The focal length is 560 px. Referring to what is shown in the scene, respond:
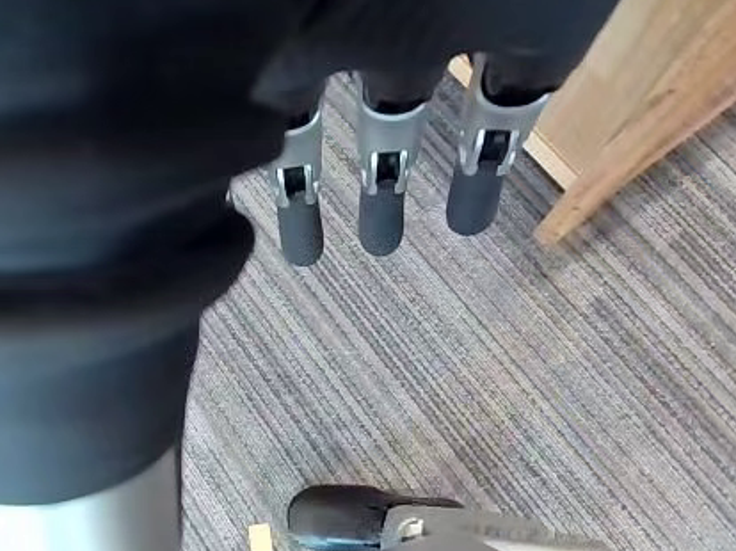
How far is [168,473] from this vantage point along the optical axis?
0.233ft

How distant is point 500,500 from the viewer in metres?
0.577

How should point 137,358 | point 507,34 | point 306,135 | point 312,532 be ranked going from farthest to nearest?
point 312,532
point 306,135
point 507,34
point 137,358

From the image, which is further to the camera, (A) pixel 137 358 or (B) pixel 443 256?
(B) pixel 443 256

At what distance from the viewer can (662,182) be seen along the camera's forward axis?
662 mm

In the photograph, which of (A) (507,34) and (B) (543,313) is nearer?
(A) (507,34)

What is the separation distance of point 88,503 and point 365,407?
54.1 centimetres

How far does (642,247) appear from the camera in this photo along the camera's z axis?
2.116ft

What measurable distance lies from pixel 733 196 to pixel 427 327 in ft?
1.099

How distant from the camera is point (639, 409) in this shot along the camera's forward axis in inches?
23.83

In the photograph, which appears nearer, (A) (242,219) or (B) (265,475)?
(A) (242,219)

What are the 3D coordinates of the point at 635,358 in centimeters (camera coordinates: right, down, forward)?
(26.6, 8.7, 61.8)

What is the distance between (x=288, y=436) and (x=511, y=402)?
23.3 centimetres

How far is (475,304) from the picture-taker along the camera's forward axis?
2.046ft

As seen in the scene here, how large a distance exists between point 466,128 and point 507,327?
486 mm

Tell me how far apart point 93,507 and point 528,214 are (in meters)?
0.624

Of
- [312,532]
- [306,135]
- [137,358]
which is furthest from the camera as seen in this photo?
[312,532]

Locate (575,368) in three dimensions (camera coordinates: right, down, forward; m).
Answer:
(0.208, 0.098, 0.612)

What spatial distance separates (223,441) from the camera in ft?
1.897

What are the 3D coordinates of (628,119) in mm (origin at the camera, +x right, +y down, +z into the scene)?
(159, -94, 400)

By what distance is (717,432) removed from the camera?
0.603 meters

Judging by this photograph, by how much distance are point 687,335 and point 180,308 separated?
2.169 ft

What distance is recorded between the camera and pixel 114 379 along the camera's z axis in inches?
2.25
